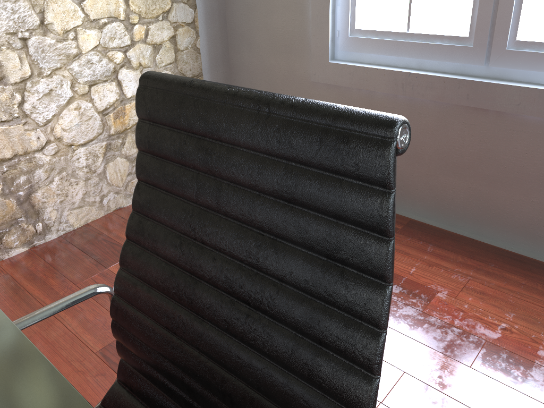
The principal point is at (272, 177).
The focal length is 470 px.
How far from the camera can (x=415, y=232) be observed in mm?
2163

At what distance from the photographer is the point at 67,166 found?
2.20m

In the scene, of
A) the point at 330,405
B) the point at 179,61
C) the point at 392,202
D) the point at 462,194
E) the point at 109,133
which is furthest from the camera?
the point at 179,61

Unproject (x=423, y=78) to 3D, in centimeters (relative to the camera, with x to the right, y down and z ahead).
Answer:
(66, -44, 206)

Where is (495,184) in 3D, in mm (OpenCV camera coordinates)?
(957, 30, 2016)

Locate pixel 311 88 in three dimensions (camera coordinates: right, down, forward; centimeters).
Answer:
(21, -47, 250)

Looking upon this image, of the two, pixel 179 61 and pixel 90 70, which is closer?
pixel 90 70

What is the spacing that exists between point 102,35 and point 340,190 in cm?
199

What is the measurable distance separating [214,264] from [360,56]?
1.90 meters

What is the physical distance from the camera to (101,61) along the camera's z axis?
2.20 m

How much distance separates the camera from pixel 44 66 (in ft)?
6.58

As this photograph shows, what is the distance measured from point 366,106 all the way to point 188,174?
1.78 m

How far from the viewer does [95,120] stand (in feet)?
7.40

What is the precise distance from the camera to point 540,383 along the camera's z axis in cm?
139

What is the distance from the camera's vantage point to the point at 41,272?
1993 mm

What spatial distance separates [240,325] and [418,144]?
5.80 feet

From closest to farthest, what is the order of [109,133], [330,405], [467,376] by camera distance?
1. [330,405]
2. [467,376]
3. [109,133]

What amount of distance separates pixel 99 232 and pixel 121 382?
1.50m

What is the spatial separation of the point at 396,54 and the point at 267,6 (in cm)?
76

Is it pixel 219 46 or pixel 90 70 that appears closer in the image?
pixel 90 70

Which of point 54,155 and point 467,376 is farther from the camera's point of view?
point 54,155

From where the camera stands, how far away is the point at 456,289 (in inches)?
70.6

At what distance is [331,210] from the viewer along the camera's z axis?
0.52 meters
